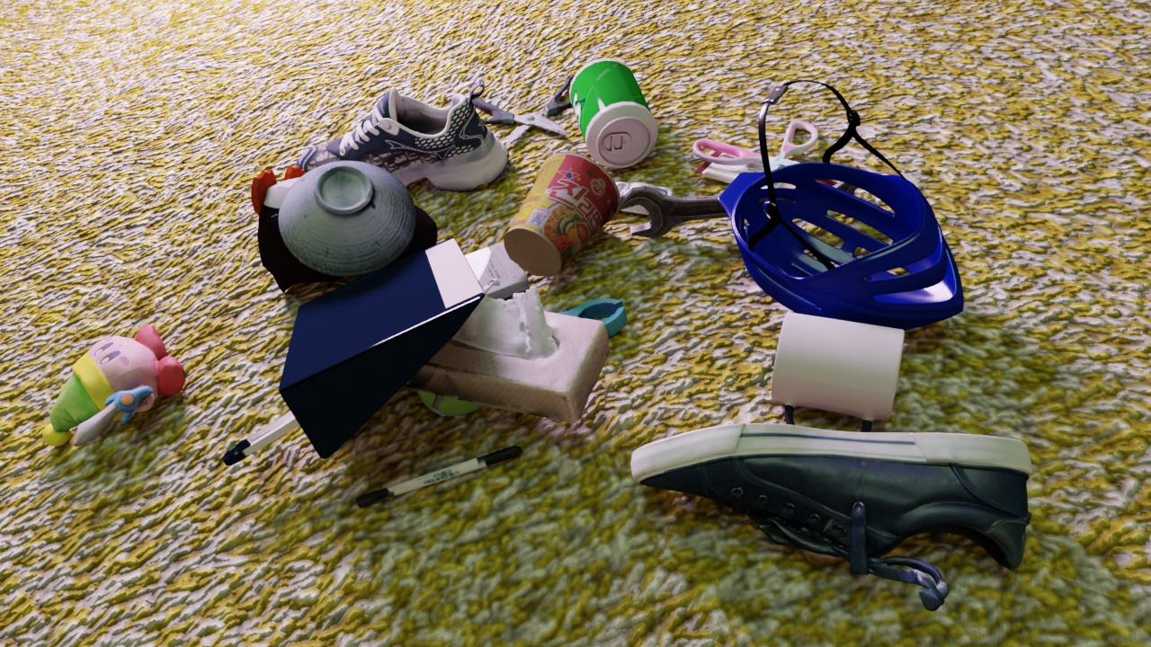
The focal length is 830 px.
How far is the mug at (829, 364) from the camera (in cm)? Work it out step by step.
Opposite edges: (773, 361), (897, 381)
Physical size parallel to the image plane ≈ 10.7 cm
Size in the image = √((897 − 773)² + (381 − 361)²) = 126 px
Distance = focal length × physical size / size in the image = 830 × 10.7 / 126 = 70.5 cm
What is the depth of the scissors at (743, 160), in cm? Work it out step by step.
Opposite edges: (695, 157), (818, 132)
Physical size parallel to the image plane ≈ 14.6 cm
Size in the image = √((818 − 695)² + (157 − 132)²) = 126 px
Distance = focal length × physical size / size in the image = 830 × 14.6 / 126 = 96.2 cm
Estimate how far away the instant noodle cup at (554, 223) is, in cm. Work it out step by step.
Opposite edges: (600, 166), (511, 259)
Physical size parallel to the image plane ≈ 13.8 cm
Size in the image = √((600 − 511)² + (259 − 166)²) = 129 px
Distance = focal length × physical size / size in the image = 830 × 13.8 / 129 = 88.8 cm
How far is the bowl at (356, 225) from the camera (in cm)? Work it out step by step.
Opposite edges: (278, 218), (416, 218)
Physical size parallel to the image plane ≈ 13.7 cm
Size in the image = 416 − 278 = 138 px
Distance = focal length × physical size / size in the image = 830 × 13.7 / 138 = 82.4 cm
